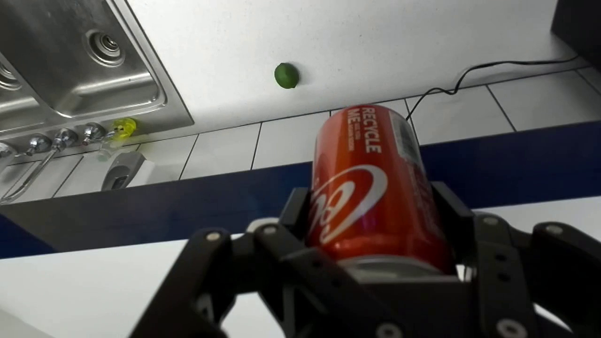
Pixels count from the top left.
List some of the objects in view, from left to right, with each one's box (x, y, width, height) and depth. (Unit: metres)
stainless steel sink: [0, 0, 193, 150]; 1.032 m
metal faucet: [0, 128, 78, 77]; 1.057 m
metal faucet: [0, 142, 16, 30]; 1.101 m
metal faucet: [82, 123, 24, 23]; 1.033 m
yellow dish soap bottle: [97, 117, 40, 44]; 0.991 m
green lime: [275, 63, 25, 26]; 0.853 m

